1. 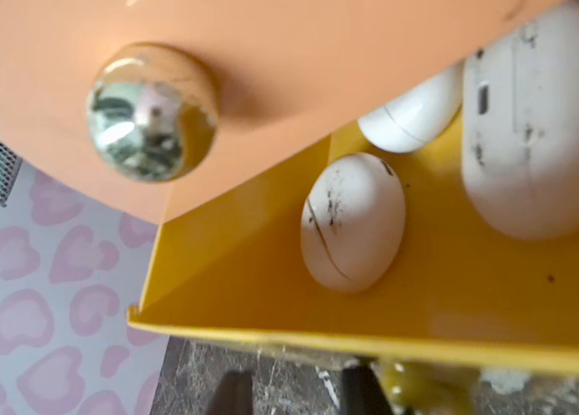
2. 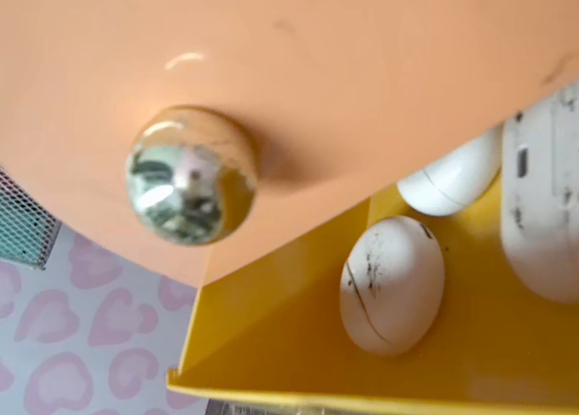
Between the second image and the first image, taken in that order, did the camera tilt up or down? Down.
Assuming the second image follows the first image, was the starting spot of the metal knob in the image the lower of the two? No.
